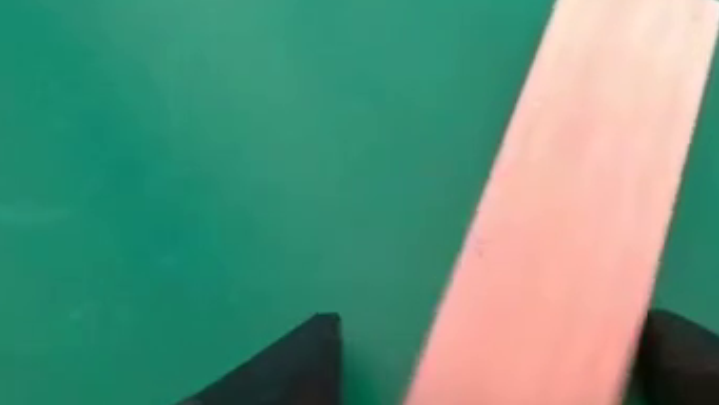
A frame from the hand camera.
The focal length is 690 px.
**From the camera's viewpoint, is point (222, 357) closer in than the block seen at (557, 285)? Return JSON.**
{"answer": false}

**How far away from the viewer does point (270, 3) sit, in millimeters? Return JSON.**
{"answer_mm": 129}

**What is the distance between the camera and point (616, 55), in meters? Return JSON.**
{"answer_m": 0.097}

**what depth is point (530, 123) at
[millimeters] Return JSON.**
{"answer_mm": 94}

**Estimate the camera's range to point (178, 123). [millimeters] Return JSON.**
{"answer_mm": 122}

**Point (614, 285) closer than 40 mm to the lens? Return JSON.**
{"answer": false}

